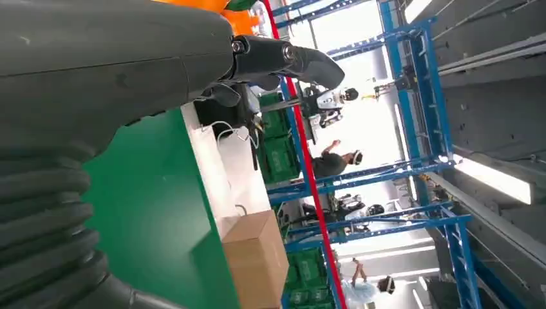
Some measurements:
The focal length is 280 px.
1. how far is the spot at x=261, y=261 from the spot at x=255, y=291 in real life
[m]
0.093 meters.
2. Distance of the spot at x=254, y=22 relative to the spot at x=235, y=264? [m]
0.605 meters.
3. is the spot at x=255, y=291 further away than 2 meters from cam
(Y/N)
N.
